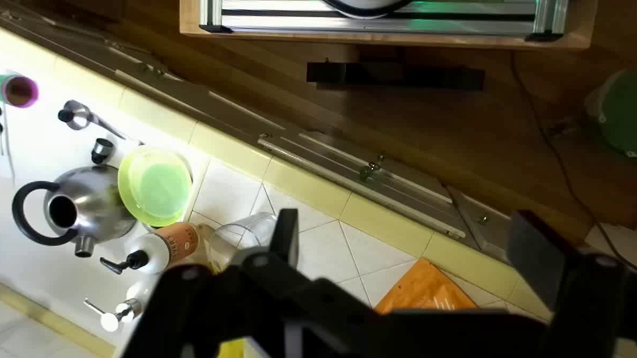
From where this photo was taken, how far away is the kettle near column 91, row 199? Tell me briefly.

Approximately 90 cm.

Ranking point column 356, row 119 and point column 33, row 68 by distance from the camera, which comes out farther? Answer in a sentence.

Point column 356, row 119 is farther.

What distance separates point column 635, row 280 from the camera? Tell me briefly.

11 cm from the camera.

